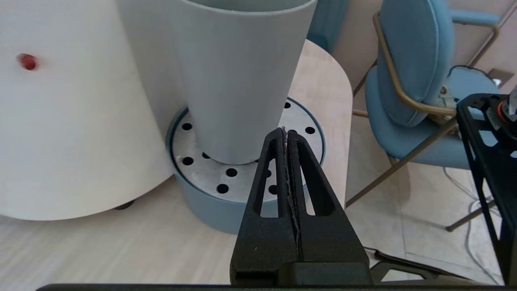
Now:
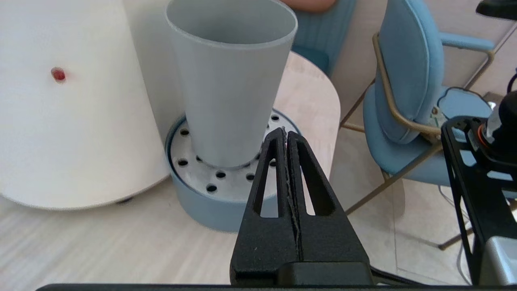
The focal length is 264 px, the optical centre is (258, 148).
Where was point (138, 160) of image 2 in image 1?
[137, 161]
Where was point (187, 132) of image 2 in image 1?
[190, 127]
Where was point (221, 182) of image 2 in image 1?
[233, 182]
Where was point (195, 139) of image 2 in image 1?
[200, 134]
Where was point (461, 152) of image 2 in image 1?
[480, 132]
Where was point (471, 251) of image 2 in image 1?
[498, 238]
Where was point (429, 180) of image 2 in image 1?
[438, 162]
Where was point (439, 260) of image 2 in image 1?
[447, 242]
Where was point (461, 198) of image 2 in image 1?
[484, 180]
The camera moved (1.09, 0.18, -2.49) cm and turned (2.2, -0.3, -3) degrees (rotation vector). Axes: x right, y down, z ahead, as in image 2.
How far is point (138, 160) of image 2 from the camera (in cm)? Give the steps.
Same point in image 1: (137, 161)
Lens distortion: small
Without the rotation = (137, 161) rotated by (-2.2, 0.3, 3) degrees = (138, 165)
Shift in y = 165 − 160 = 5 px, too small to triangulate
Depth by eye ≈ 20.4 cm
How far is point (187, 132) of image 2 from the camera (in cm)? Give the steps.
Same point in image 1: (190, 127)
Lens distortion: small
Without the rotation = (190, 127) rotated by (-2.2, 0.3, 3) degrees = (193, 134)
Shift in x = 193 − 187 = 6 px, too small to triangulate
Depth by eye ≈ 23.5 cm
